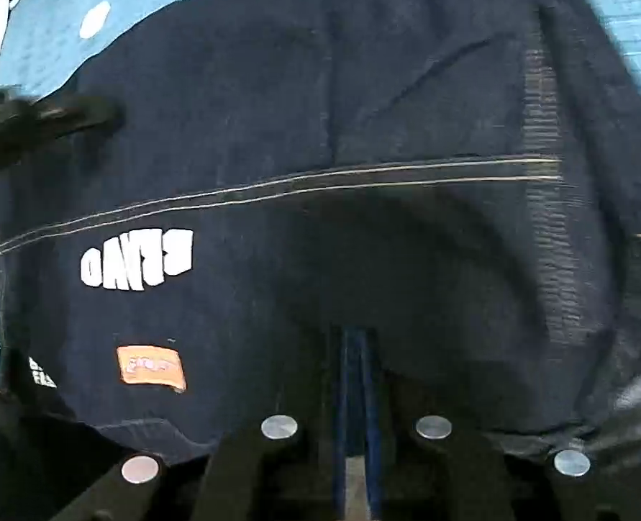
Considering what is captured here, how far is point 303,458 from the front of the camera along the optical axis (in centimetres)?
7.8

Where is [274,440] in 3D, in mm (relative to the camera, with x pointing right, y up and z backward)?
(-9, -34, -79)

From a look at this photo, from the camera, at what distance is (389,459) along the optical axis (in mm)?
77

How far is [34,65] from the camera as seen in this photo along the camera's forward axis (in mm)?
409

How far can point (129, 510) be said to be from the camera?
60 mm

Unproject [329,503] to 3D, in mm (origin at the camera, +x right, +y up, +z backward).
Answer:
(1, -42, -68)

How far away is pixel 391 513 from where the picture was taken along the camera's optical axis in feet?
0.223

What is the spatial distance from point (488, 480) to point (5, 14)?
2.461ft

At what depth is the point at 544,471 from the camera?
0.067 m

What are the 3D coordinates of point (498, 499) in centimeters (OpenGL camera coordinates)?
(2.8, -3.9, -6.0)

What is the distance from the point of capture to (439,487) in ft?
0.224

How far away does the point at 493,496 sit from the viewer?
2.41 inches

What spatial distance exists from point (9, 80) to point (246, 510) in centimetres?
60.8

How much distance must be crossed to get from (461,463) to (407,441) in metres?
0.013

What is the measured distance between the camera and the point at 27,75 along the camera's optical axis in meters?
0.415
